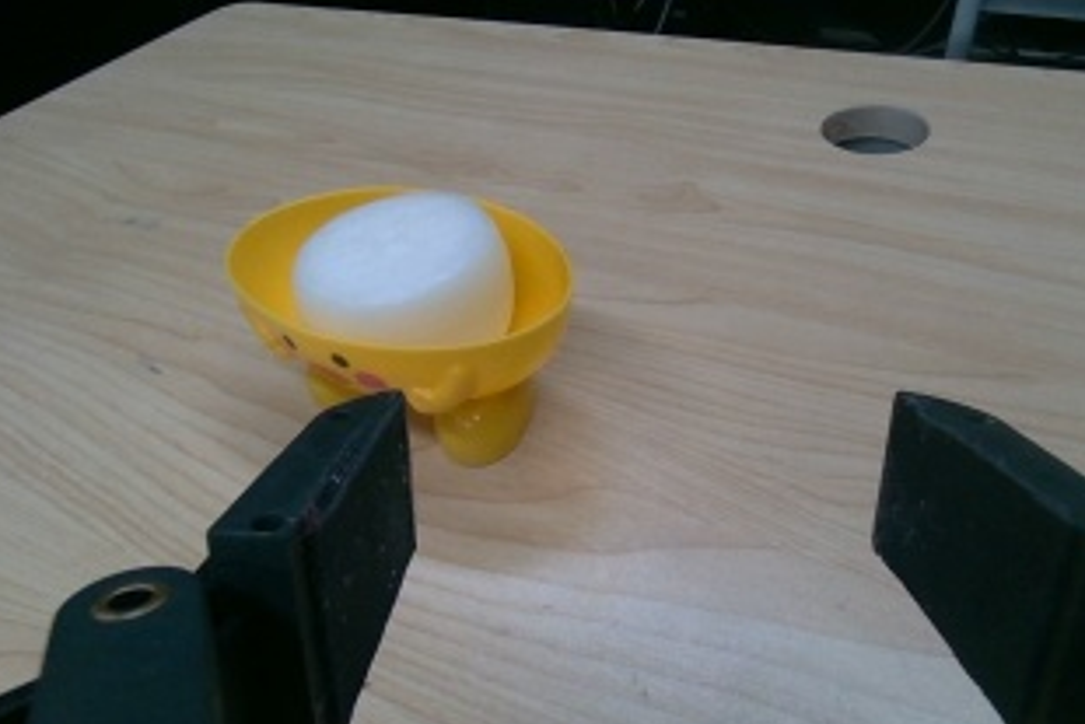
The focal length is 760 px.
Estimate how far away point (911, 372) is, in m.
0.25
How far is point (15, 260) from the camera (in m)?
0.38
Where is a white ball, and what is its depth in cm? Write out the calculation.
Position in the image: (400, 267)
Edge pixels: (295, 269), (509, 269)
Span in the image = 509 - 295 = 214 px
Actual span ≈ 6.4 cm
Depth = focal length * actual span / span in the image = 760 * 6.4 / 214 = 22.7 cm
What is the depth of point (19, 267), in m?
0.38
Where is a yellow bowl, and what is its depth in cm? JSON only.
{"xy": [463, 382], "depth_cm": 21.2}
